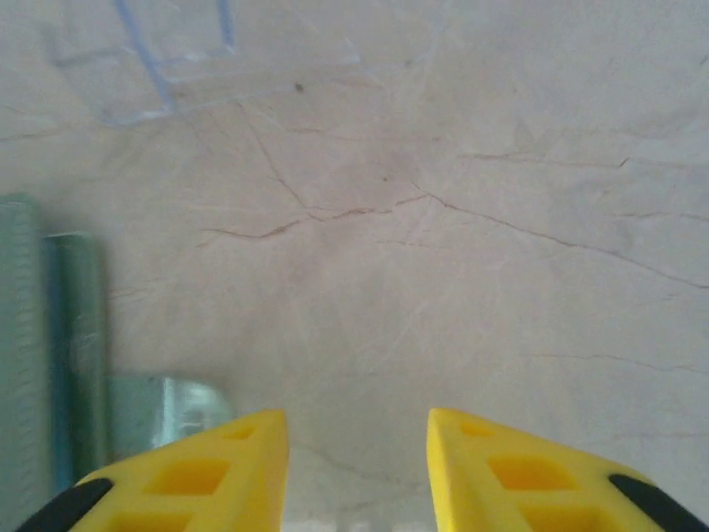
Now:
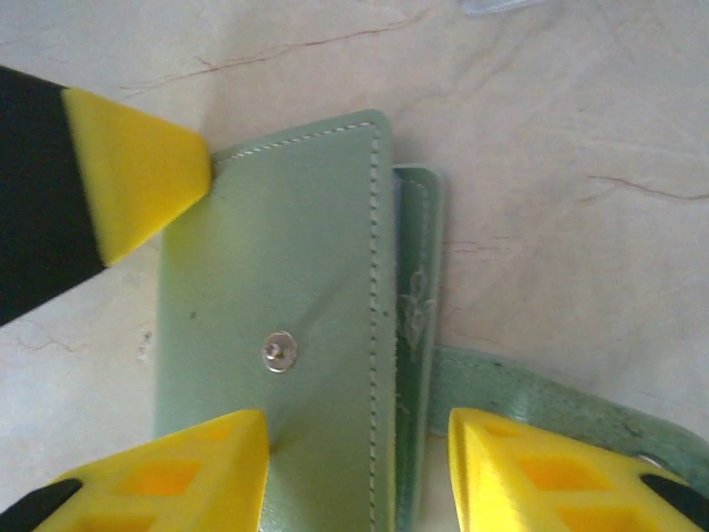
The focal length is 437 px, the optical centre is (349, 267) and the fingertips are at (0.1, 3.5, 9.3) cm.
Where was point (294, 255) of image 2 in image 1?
out of view
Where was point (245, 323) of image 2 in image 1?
out of view
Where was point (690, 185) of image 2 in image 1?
[259, 229]
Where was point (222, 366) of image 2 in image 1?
out of view
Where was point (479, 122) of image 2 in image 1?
[121, 199]
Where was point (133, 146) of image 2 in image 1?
out of view
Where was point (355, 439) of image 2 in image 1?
out of view
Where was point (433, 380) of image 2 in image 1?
[109, 406]
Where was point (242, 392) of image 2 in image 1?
out of view
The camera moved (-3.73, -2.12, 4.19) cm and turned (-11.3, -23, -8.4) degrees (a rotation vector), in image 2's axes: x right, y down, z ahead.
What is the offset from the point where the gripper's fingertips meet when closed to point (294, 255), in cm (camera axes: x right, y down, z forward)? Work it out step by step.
In image 1: out of view, so can't triangulate
Estimated depth ≈ 10.1 cm
Right of the camera = (x - centre x) × depth / focal length = (294 - 349) × 10.1 / 437 = -1.3 cm
Down from the camera = (y - centre y) × depth / focal length = (255 - 267) × 10.1 / 437 = -0.3 cm
From the fingertips = (right, down, depth) - fingertips = (-1.3, -0.3, 10.1) - (0.1, 3.5, 9.3) = (-1.4, -3.8, 0.8) cm
Between the fingers? no
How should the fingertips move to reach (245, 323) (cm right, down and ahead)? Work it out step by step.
In image 1: out of view, so can't triangulate
Estimated depth ≈ 10.7 cm
Right of the camera = (x - centre x) × depth / focal length = (245 - 349) × 10.7 / 437 = -2.5 cm
Down from the camera = (y - centre y) × depth / focal length = (323 - 267) × 10.7 / 437 = 1.4 cm
From the fingertips = (right, down, depth) - fingertips = (-2.5, 1.4, 10.7) - (0.1, 3.5, 9.3) = (-2.6, -2.1, 1.4) cm
Between the fingers? no
